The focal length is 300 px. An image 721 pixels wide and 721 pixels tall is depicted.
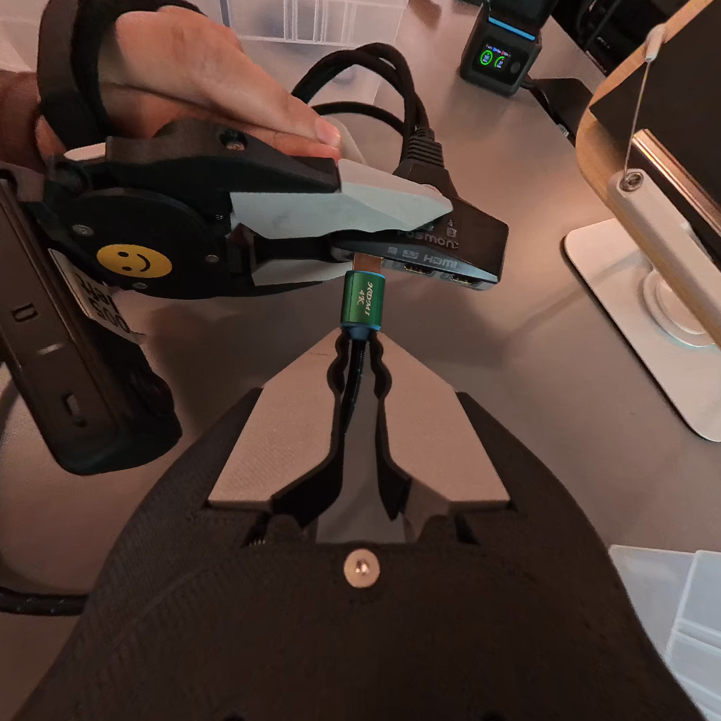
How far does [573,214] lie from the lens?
32.5cm

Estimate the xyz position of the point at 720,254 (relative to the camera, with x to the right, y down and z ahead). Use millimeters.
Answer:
(213, -63, 179)

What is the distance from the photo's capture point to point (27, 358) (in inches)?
3.62

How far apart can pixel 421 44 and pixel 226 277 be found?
0.441 metres

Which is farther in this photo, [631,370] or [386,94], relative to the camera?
[386,94]

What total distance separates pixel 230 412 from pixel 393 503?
5.1 cm

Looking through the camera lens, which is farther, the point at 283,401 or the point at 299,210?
the point at 299,210

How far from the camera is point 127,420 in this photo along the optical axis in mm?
94

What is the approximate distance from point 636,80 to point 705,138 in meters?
0.057

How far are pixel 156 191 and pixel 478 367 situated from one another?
215mm

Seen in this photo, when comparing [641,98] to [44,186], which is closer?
[44,186]

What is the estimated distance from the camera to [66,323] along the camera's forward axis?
0.317 ft

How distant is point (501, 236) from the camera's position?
162mm

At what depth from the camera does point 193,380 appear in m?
0.185

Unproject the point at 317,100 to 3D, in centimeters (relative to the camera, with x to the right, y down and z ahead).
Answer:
(-4.1, -24.9, 28.9)

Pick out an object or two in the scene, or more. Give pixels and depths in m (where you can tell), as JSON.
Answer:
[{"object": "black switch", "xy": [467, 242], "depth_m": 0.155}, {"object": "black cable", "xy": [352, 387]}, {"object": "white box", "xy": [670, 624], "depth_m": 0.147}, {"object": "green HDMI plug", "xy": [360, 301], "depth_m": 0.144}, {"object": "lit screen", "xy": [498, 58], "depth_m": 0.343}, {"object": "grey table", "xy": [507, 391], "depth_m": 0.232}]

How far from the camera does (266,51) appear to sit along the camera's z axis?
23.8cm

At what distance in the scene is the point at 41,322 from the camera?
95mm
